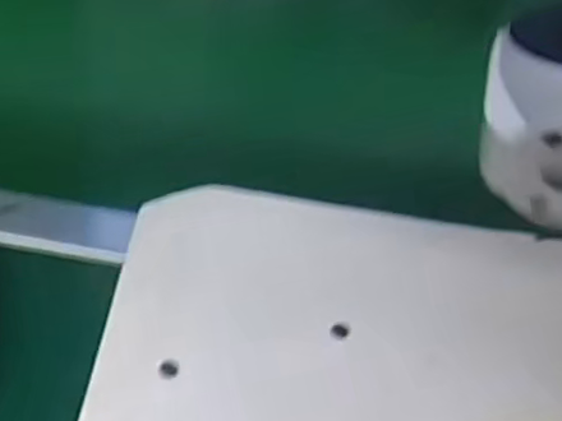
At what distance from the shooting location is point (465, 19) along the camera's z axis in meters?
0.70

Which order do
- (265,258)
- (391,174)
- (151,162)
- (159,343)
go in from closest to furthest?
1. (159,343)
2. (265,258)
3. (391,174)
4. (151,162)

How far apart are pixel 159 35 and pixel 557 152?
2.105 feet

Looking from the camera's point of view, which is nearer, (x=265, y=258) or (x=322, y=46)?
(x=265, y=258)

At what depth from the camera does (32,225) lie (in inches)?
26.31

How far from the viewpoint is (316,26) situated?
854 millimetres

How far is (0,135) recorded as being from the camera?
106.4 cm

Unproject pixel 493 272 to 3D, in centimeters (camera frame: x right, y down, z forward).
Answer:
(12.2, 3.7, 49.1)

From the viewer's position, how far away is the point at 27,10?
3.394ft

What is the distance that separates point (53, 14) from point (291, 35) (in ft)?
1.11

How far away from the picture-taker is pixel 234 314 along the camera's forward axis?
18.46 inches

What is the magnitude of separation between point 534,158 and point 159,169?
2.026ft

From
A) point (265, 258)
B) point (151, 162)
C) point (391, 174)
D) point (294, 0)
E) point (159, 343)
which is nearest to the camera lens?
point (159, 343)

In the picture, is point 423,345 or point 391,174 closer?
point 423,345

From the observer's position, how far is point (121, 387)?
42.5 cm

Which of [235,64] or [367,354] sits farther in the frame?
[235,64]

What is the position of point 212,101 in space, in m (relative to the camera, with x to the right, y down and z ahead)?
(-0.081, -0.125, 0.954)

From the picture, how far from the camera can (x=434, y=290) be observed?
0.49 metres

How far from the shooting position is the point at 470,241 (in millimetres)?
514

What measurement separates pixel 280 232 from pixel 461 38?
0.945 feet

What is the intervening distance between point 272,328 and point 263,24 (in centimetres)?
50.9

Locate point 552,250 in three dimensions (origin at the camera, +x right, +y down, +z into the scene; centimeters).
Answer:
(16.4, 2.6, 52.4)

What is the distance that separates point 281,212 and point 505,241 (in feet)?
0.45
